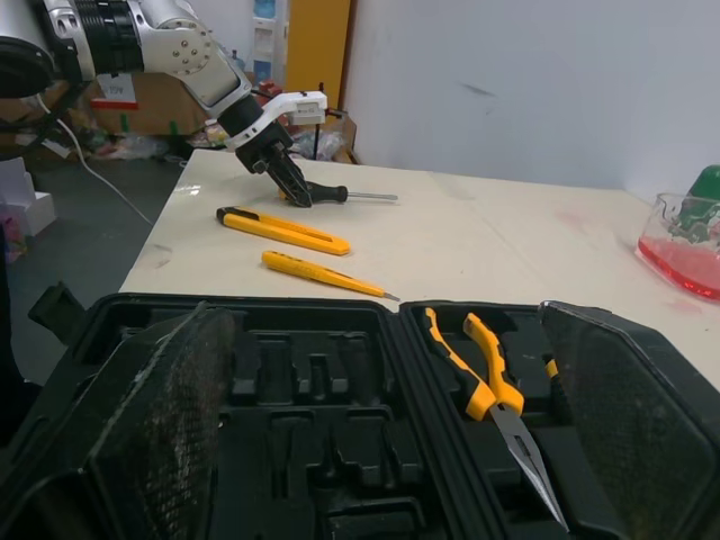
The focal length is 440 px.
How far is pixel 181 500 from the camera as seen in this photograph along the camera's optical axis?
6.7cm

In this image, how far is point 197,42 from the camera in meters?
0.39

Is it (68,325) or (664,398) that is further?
(68,325)

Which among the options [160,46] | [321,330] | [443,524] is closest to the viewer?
[443,524]

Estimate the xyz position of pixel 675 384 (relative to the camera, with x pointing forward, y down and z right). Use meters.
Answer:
(0.061, 0.016, 0.044)

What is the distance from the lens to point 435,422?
0.746 ft

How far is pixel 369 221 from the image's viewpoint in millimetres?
519

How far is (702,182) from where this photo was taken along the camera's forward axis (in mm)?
610

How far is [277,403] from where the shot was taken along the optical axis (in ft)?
0.80

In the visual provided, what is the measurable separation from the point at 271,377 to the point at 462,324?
146 millimetres

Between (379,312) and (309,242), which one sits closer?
(379,312)

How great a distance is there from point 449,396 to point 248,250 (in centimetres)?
25.1

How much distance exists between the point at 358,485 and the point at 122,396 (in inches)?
6.68

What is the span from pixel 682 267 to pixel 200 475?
0.59 m

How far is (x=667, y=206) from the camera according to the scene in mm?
538

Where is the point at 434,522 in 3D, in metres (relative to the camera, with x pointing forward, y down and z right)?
(0.189, 0.108, 0.032)

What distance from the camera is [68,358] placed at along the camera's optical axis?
8.95 inches

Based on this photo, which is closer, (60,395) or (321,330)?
(60,395)

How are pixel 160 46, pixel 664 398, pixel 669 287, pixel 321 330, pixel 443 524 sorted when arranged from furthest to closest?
pixel 669 287 > pixel 160 46 > pixel 321 330 > pixel 443 524 > pixel 664 398

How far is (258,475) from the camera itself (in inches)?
7.64

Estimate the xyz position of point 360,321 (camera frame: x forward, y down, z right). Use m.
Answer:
(0.309, 0.034, 0.000)

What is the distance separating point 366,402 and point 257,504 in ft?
0.28

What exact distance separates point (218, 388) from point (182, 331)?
1.6 centimetres
